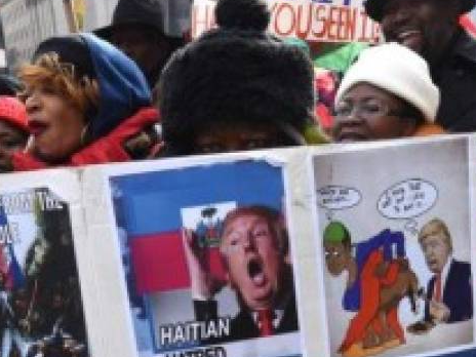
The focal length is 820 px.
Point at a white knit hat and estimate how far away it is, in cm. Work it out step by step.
Pixel: (394, 76)
Edge pixels: (355, 62), (439, 93)
Span in pixels = sqrt((439 - 355)**2 + (93 - 62)**2) = 90 px
True span ~ 17.0 cm
Depth = focal length * true span / span in pixels = 820 * 17.0 / 90 = 154.9 cm
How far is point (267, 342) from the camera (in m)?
1.078
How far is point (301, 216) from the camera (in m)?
1.059
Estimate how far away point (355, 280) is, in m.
1.097
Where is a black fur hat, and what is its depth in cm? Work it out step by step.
Pixel: (237, 78)
Edge pixels: (158, 107), (306, 51)
Span in pixels = sqrt((306 - 158)**2 + (107 - 51)**2) = 158 px
True span ~ 25.4 cm
Depth = focal length * true span / span in pixels = 820 * 25.4 / 158 = 131.8 cm
